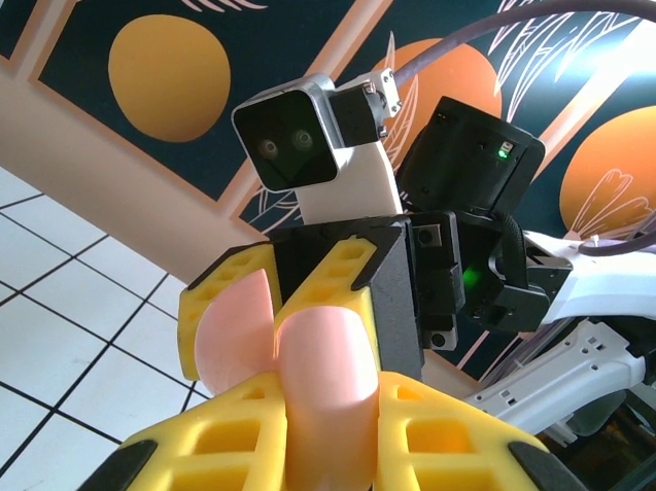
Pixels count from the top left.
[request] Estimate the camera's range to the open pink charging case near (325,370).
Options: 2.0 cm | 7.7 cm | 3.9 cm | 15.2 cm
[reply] 7.7 cm
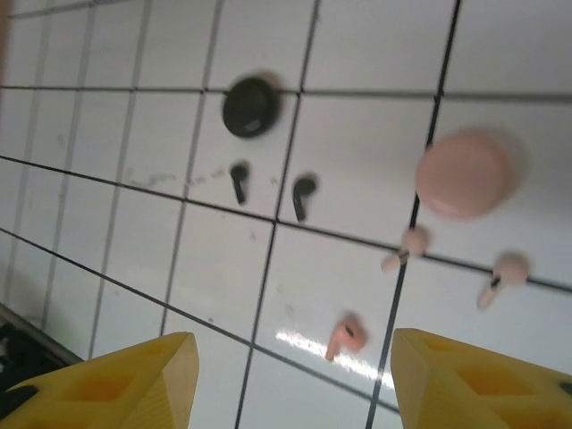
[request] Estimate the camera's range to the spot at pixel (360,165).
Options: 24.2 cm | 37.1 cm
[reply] 24.2 cm
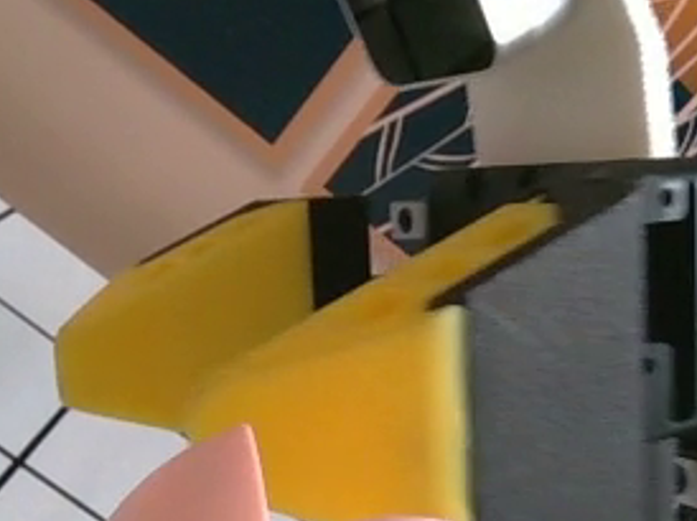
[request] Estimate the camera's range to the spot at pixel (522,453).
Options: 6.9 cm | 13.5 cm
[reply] 13.5 cm
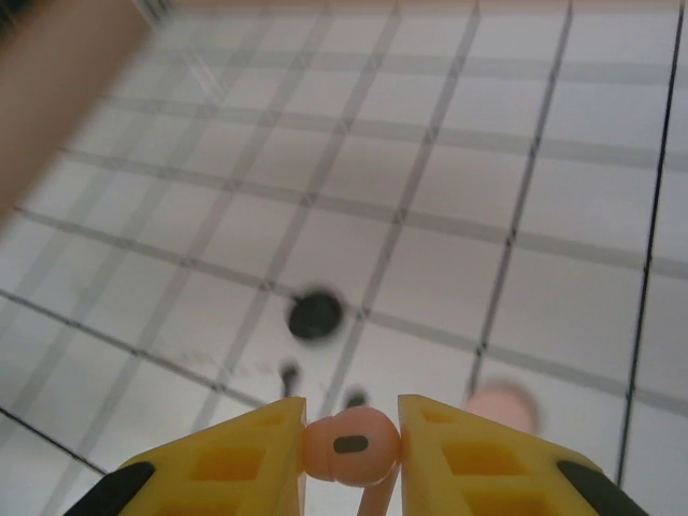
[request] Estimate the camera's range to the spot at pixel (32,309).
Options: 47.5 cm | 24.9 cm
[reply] 47.5 cm
